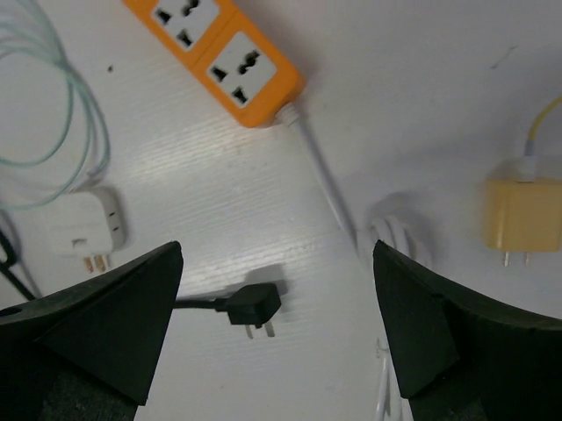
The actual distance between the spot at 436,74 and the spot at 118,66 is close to 22.7 centimetres.
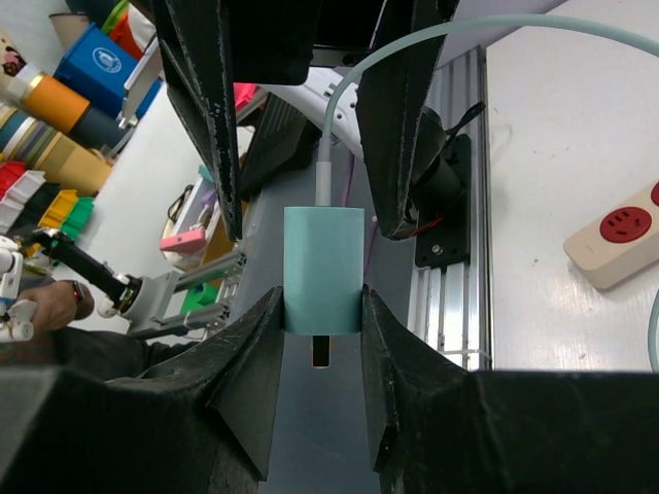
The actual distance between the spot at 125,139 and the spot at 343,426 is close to 249.0 centimetres.
